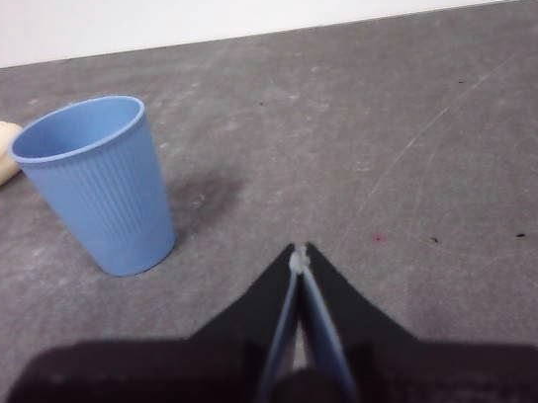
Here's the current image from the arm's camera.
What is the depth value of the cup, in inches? 10.7 inches
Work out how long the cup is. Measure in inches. 4.8 inches
